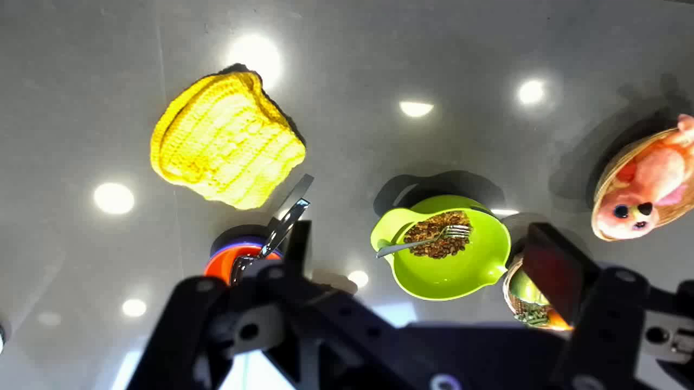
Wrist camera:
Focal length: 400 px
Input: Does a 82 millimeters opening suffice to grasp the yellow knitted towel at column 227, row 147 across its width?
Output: No.
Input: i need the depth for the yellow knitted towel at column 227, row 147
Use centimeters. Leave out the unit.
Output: 54
